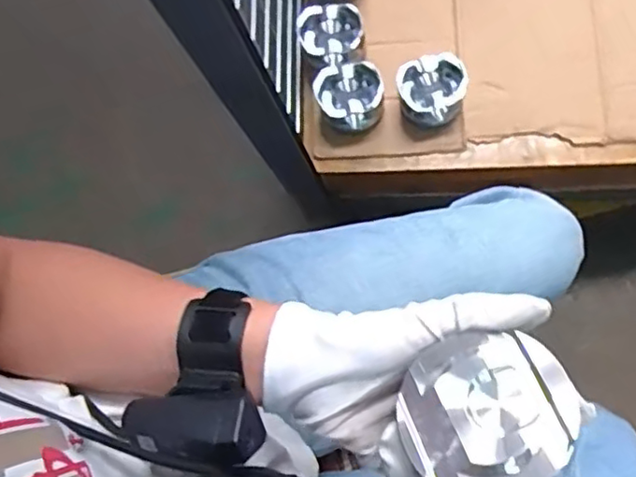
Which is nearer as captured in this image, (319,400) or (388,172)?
(319,400)

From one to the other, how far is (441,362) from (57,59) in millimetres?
892

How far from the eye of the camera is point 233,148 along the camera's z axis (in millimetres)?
1156

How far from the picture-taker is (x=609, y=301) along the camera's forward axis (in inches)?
39.75

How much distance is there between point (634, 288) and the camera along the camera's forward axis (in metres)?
1.00

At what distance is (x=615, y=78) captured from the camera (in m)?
0.81

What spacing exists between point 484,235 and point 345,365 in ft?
0.85

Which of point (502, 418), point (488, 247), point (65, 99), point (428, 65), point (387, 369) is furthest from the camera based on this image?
point (65, 99)

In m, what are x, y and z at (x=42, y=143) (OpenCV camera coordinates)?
(-0.484, -0.167, 1.188)

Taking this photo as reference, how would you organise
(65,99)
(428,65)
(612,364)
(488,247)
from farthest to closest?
(65,99), (612,364), (428,65), (488,247)

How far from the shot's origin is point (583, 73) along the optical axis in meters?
0.82

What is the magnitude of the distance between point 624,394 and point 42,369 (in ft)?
3.04

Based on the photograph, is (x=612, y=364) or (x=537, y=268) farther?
(x=612, y=364)

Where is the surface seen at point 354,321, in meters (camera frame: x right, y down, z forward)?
(0.020, 0.045, 0.337)

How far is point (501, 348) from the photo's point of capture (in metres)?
0.31

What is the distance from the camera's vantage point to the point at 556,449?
0.891ft

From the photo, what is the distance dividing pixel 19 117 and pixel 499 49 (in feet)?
2.68

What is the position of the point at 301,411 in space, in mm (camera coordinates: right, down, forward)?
(-8, 93, 340)

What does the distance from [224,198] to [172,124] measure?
16.0 centimetres

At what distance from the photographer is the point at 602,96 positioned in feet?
2.64

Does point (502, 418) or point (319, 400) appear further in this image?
point (319, 400)

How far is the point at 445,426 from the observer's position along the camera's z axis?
28.9 centimetres
